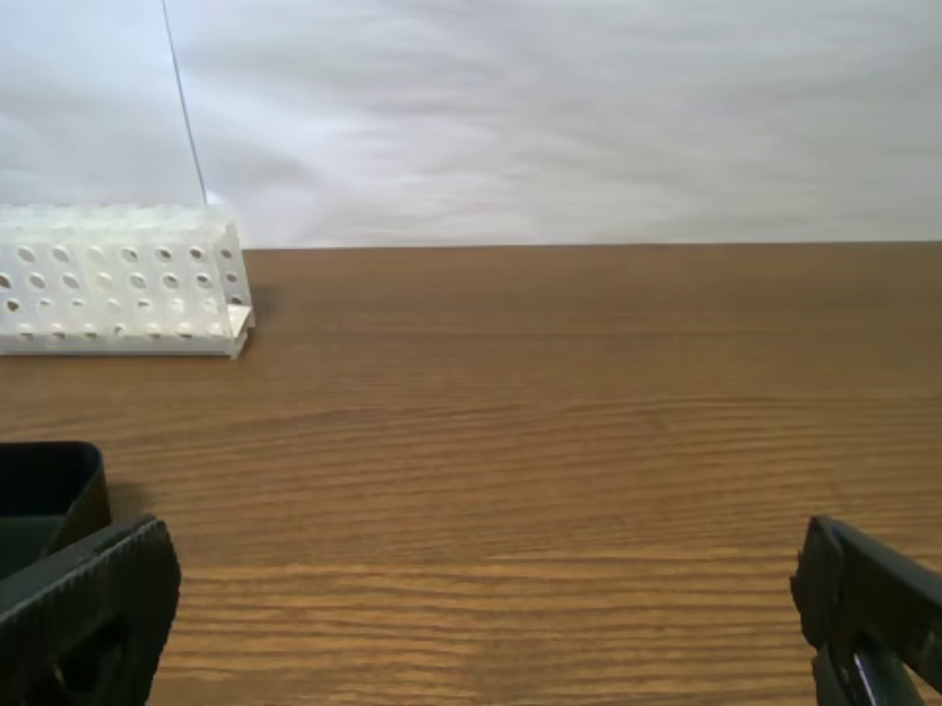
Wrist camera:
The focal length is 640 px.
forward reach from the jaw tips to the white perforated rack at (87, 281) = 11.7 inches
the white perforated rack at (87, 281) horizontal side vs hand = left
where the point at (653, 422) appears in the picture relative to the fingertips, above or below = above
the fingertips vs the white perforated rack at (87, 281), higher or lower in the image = lower
